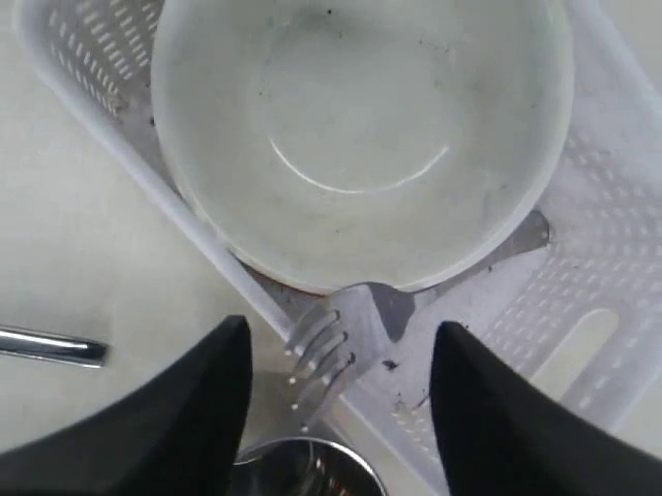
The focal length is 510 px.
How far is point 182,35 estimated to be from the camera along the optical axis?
0.164m

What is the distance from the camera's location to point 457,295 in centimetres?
25.5

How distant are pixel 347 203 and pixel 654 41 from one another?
228mm

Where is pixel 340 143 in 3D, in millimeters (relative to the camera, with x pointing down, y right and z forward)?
(-34, 4, 210)

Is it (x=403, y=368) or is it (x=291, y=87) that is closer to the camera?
(x=291, y=87)

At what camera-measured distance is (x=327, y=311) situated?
0.518ft

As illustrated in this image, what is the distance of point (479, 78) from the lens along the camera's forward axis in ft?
0.623

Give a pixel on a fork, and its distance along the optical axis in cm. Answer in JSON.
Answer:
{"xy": [337, 336], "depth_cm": 15.8}

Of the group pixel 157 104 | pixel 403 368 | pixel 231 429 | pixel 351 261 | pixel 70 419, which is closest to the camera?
pixel 231 429

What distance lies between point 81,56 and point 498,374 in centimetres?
15.3

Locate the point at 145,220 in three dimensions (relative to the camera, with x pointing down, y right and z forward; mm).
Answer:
(-2, -79, 220)

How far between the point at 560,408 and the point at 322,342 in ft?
0.276

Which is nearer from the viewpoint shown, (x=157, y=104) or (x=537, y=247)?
(x=157, y=104)

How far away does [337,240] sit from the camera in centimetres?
19.2

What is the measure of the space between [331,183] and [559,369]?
6.66 inches

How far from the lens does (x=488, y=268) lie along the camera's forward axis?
0.848ft

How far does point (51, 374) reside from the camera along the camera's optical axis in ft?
0.681

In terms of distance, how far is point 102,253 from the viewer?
214 millimetres
